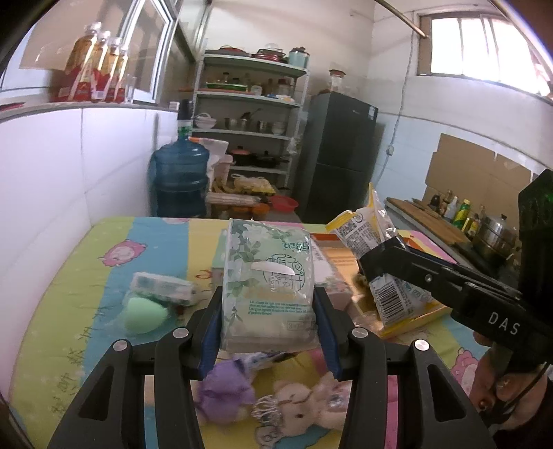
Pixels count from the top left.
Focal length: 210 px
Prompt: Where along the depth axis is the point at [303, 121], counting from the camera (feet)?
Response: 6.8 ft

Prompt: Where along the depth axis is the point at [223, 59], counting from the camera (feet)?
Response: 4.6 ft

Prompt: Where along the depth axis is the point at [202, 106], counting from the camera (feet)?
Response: 5.8 ft

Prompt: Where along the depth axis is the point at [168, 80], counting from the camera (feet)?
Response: 4.0 ft

